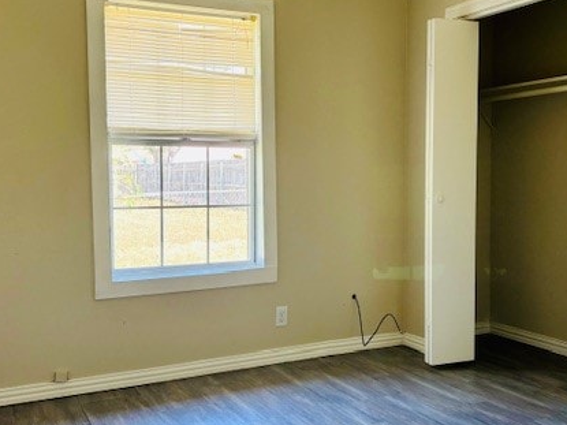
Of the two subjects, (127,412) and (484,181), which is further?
(484,181)

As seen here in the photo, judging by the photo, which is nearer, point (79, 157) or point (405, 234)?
point (79, 157)

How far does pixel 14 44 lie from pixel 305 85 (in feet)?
5.62

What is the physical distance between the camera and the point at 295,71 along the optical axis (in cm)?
413

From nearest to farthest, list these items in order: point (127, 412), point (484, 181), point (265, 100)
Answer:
point (127, 412), point (265, 100), point (484, 181)

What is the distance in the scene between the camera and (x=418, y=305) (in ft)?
14.7

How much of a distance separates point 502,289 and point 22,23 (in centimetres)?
368

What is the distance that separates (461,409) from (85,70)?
2.72 metres

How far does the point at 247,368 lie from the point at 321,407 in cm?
81

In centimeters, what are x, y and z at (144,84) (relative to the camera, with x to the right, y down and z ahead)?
(-80, -74, 375)

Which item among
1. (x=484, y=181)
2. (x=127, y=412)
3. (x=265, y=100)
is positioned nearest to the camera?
(x=127, y=412)

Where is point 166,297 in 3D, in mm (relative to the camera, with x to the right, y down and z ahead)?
(-697, 504, 3870)

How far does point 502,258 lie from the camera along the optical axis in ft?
15.8

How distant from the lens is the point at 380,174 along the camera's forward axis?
4.48 meters

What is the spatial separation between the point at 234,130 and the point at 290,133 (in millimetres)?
377

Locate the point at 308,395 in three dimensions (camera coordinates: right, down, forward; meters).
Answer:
(0.14, 1.02, 3.58)

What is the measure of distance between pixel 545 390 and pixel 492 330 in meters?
1.33

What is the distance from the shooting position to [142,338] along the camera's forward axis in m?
3.82

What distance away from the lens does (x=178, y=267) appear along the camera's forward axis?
395 cm

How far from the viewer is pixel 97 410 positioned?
341 cm

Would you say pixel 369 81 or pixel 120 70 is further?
pixel 369 81

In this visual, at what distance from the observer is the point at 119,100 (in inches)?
146

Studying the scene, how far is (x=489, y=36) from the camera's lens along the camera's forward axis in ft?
15.8
